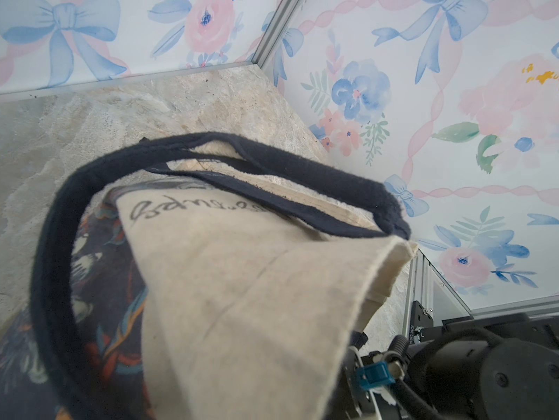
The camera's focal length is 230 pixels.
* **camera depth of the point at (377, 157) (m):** 0.680
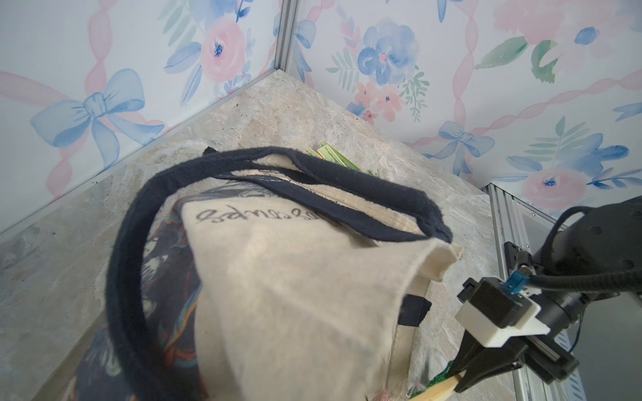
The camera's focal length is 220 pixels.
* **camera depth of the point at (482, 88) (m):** 0.534
